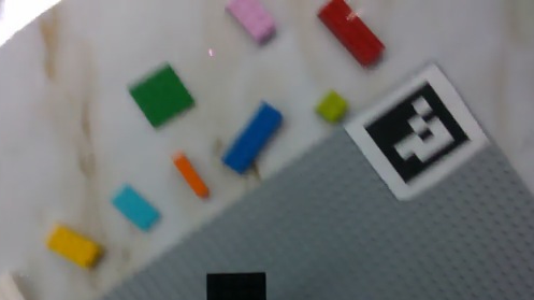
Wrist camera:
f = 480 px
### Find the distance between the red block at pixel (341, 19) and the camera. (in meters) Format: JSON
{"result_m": 0.309}

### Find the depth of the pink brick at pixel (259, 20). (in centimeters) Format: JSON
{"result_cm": 30.7}

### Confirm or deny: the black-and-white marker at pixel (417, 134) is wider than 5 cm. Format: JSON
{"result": true}

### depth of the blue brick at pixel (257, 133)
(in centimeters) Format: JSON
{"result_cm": 31.1}

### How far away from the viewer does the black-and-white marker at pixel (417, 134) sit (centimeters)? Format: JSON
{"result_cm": 31.8}

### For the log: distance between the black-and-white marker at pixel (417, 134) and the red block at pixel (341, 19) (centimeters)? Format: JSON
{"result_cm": 8.9}

